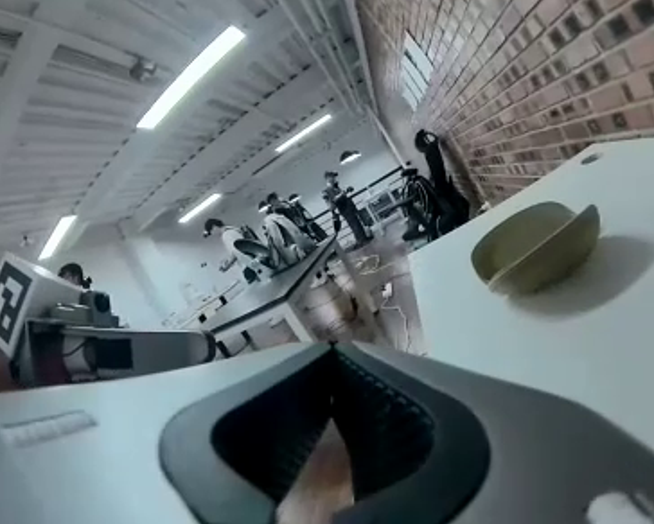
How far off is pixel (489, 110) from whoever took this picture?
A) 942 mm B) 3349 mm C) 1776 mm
A
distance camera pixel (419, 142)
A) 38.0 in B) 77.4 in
B
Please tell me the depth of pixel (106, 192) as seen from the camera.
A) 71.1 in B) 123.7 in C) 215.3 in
B
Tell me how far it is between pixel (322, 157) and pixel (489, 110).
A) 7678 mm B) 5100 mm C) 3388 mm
C
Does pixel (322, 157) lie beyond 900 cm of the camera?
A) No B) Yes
A
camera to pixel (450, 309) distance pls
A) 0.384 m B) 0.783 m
A
